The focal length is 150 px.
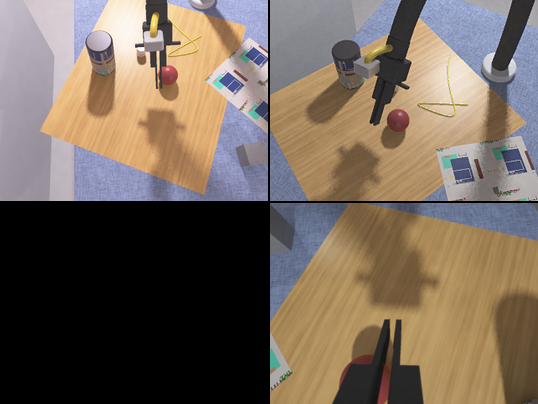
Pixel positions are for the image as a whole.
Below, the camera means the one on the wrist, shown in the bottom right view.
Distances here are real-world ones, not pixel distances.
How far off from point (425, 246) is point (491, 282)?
10.9 centimetres

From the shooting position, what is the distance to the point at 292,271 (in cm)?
24.9

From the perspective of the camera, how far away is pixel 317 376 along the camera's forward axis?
191 mm

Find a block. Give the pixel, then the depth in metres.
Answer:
(276,232), 0.238 metres

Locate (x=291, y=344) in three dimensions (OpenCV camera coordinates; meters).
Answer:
(-0.153, 0.056, 0.208)

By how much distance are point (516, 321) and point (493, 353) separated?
0.050 m

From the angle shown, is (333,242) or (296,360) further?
(333,242)

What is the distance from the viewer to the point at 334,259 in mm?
249

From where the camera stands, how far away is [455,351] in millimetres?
185

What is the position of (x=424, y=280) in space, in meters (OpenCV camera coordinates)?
(0.029, -0.033, 0.221)

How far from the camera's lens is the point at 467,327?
0.193 meters

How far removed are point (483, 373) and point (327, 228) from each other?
1.075 feet

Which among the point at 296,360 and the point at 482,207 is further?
the point at 482,207

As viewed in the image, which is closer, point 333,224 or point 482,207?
point 482,207

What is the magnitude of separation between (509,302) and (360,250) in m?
0.228

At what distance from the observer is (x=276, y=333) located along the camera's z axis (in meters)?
0.216

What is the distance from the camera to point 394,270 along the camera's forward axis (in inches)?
9.10

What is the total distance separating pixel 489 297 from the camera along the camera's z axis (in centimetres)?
20.3
